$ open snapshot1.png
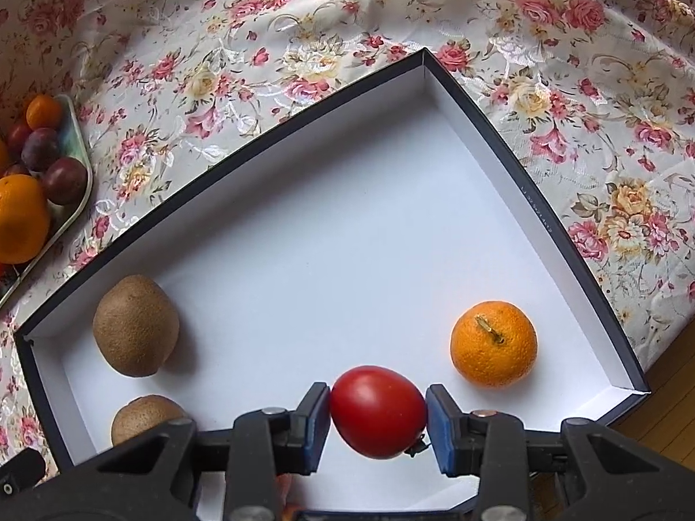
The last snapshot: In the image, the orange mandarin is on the right.
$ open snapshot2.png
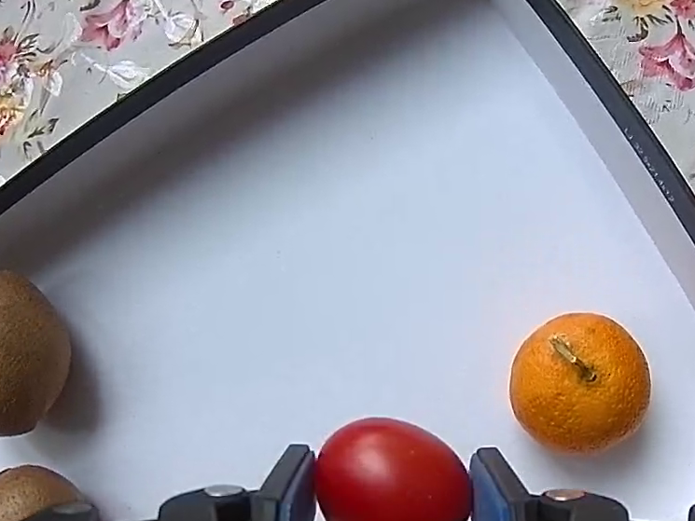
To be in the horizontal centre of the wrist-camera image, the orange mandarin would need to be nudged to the left.
